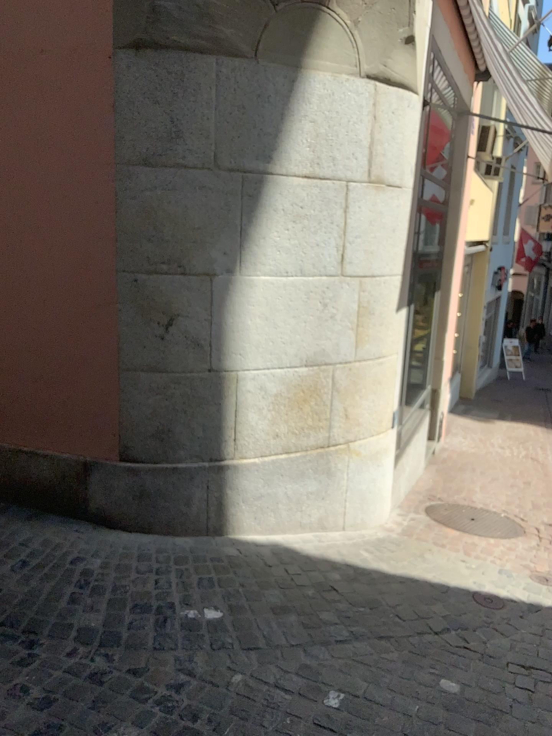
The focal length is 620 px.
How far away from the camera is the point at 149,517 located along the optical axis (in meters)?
3.36

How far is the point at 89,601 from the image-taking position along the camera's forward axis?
279cm

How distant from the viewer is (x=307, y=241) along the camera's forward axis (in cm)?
331

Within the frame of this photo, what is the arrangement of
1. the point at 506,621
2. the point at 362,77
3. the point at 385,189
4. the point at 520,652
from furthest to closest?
the point at 385,189, the point at 362,77, the point at 506,621, the point at 520,652

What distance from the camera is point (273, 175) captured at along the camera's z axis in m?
3.15

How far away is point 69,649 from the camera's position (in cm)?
249

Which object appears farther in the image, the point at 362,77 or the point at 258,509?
the point at 258,509

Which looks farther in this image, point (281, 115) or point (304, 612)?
point (281, 115)

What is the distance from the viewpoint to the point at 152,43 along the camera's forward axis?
2869 mm

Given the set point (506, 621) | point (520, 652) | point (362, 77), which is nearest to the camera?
point (520, 652)

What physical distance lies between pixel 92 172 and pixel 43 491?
177 cm

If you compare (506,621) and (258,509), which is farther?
(258,509)

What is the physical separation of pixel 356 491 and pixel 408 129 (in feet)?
7.19

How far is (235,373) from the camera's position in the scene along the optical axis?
10.9ft

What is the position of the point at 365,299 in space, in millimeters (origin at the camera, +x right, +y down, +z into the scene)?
(514, -390, 3619)

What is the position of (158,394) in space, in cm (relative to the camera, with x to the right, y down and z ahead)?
(-62, 15, 323)

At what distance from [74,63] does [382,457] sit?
9.27 feet

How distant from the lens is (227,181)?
3.07 metres

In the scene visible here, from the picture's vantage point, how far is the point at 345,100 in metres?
3.25

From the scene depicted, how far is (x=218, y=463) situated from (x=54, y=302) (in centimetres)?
122

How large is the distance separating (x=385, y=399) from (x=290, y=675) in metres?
1.92

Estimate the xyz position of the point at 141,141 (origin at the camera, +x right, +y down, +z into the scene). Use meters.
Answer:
(-0.65, -1.07, 2.96)

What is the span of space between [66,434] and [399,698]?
211cm
